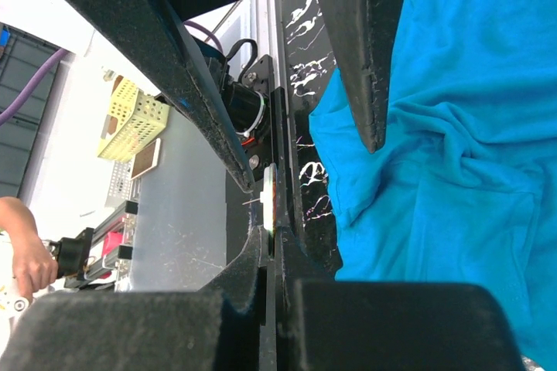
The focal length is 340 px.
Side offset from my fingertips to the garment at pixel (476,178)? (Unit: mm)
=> 131 mm right.
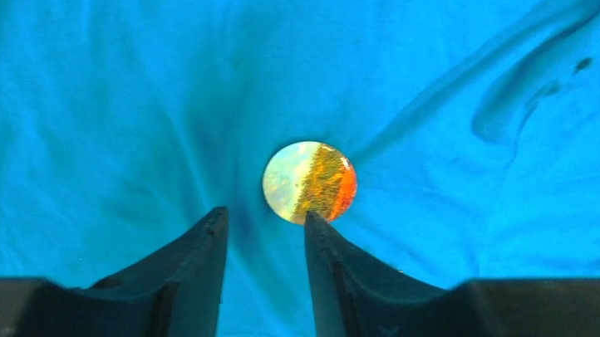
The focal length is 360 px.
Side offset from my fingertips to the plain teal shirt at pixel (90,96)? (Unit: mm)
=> 77 mm left.
